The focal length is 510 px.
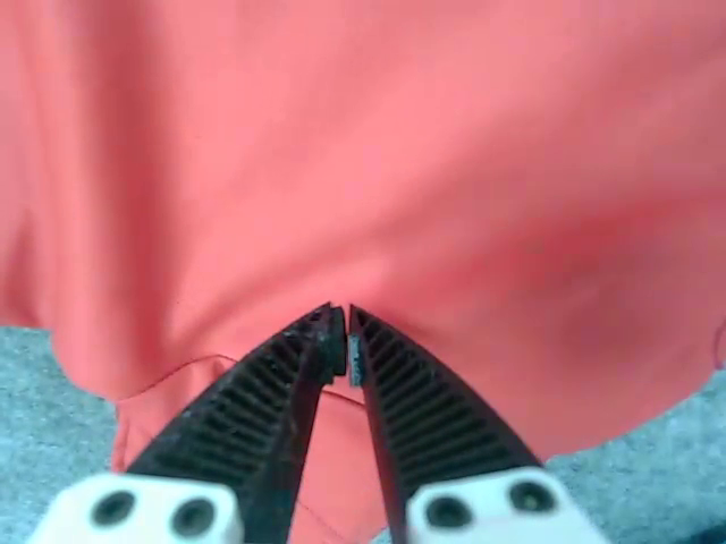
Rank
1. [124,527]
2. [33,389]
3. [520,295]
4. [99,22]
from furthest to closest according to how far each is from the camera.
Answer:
[33,389]
[520,295]
[99,22]
[124,527]

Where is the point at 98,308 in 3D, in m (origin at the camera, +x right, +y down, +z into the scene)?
(-0.076, 0.013, 0.153)

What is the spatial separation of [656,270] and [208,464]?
11.9 cm

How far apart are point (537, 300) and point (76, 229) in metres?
0.129

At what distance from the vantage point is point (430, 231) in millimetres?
136

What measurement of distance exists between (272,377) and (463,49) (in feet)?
0.270

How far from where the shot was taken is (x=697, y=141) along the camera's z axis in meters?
0.119

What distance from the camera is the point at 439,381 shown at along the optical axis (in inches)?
4.03

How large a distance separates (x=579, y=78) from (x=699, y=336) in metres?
0.081

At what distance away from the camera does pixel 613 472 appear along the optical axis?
177mm

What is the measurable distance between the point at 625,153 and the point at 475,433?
0.077 meters

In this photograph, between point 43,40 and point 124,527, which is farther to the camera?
point 43,40

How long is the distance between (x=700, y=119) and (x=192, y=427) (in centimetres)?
12.6

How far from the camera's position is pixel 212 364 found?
0.165 meters

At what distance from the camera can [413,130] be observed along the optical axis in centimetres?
12.4

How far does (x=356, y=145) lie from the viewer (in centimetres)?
12.8

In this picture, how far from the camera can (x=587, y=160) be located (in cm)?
12.4

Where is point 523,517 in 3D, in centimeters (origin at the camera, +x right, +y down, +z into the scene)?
(2.3, 3.6, 7.3)

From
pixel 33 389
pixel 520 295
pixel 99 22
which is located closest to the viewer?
pixel 99 22

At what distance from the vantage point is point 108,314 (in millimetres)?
154

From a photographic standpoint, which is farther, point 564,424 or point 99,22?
point 564,424

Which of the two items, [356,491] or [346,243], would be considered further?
[356,491]

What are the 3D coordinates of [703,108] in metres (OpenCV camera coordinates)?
(0.078, -0.035, 0.115)
